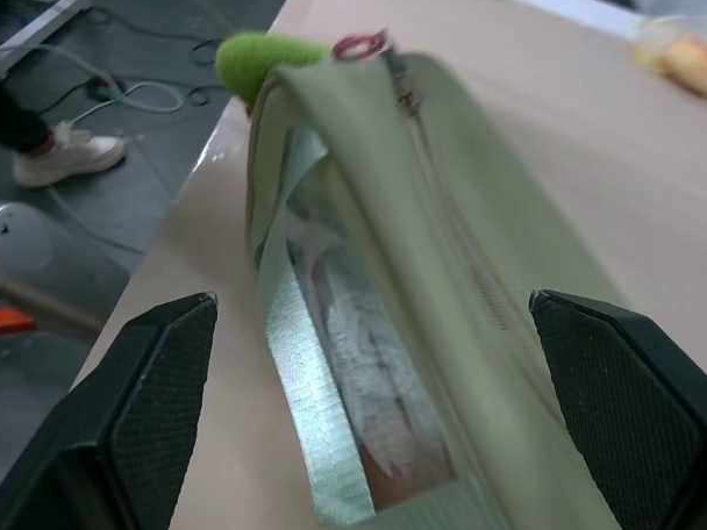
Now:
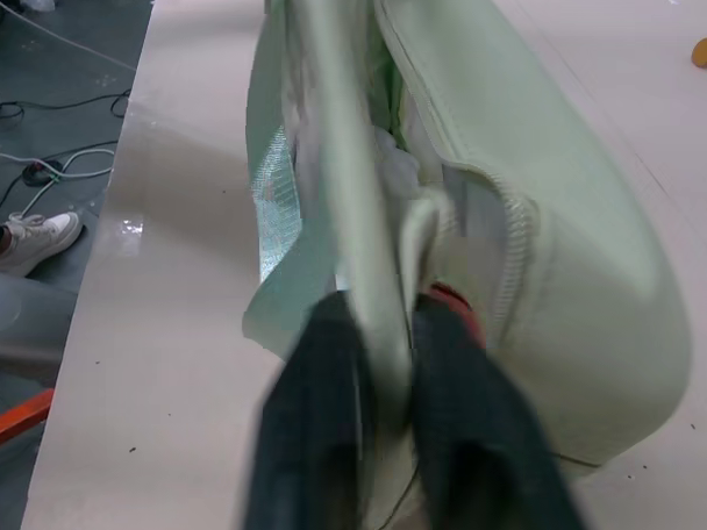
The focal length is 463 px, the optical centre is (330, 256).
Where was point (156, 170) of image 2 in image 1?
[231, 200]
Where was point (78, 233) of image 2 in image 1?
[117, 160]
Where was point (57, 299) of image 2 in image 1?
[88, 254]
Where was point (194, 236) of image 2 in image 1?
[245, 288]
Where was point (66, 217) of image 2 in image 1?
[112, 142]
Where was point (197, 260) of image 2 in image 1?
[240, 316]
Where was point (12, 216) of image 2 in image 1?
[62, 123]
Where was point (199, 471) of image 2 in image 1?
out of view
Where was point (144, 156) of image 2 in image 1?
[224, 181]
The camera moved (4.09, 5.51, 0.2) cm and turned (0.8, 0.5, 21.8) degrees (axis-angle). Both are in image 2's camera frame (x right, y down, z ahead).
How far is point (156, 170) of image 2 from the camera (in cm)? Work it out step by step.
Match in image 1: (231, 200)
Lens distortion: small
With the camera's turn undone = (231, 200) rotated by (-0.8, -0.5, -21.8) degrees = (214, 248)
Parallax in y = 248 − 170 = 78 px
Pixels from centre = 248 − 256 = -8 px
Depth = (focal length × move down − pixels from centre × move ahead) ÷ parallax = (463 × 5.51 − (-8) × 0.2) ÷ 78 = (2551.13 − (-1.6)) ÷ 78 = 2552.73 ÷ 78 = 32.7 cm
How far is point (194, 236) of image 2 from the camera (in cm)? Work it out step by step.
Match in image 1: (245, 288)
Lens distortion: small
With the camera's turn undone = (245, 288) rotated by (-0.8, -0.5, -21.8) degrees = (260, 325)
Parallax in y = 325 − 236 = 89 px
Pixels from centre = 325 − 256 = 69 px
Depth = (focal length × move down − pixels from centre × move ahead) ÷ parallax = (463 × 5.51 − 69 × 0.2) ÷ 89 = (2551.13 − 13.8) ÷ 89 = 2537.33 ÷ 89 = 28.5 cm
